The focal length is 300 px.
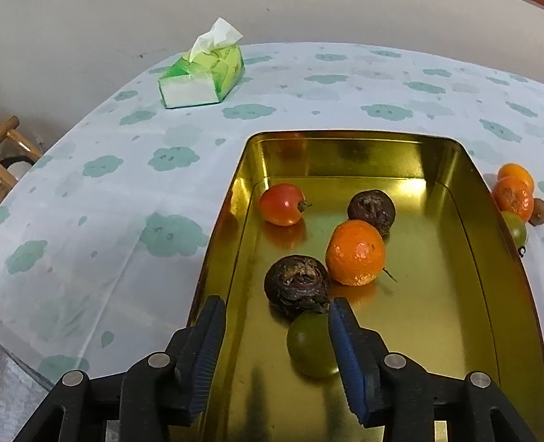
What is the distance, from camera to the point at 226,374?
15.3 cm

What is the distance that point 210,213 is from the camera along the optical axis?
0.803 feet

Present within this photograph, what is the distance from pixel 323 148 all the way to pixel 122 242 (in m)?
0.19

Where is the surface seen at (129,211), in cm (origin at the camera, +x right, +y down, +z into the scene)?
(-13.5, -0.9, 26.0)

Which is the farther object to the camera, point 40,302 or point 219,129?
point 219,129

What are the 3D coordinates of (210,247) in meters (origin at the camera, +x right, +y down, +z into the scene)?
(-0.033, 0.014, 0.154)

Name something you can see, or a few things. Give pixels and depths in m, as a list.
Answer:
- gold tin (510, 286): 0.129 m

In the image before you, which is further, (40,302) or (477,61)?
(477,61)

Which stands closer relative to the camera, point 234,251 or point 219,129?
point 234,251

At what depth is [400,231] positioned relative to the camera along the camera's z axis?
0.21 meters

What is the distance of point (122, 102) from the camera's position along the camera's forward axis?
0.48 metres

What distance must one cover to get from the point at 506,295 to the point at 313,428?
0.440ft

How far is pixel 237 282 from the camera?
0.640 ft

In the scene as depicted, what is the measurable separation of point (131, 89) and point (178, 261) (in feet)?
1.58

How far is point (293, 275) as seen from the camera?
16.5 cm

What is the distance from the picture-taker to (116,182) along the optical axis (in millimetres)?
297

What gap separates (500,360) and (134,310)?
245 millimetres

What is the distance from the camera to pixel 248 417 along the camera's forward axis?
0.442 feet
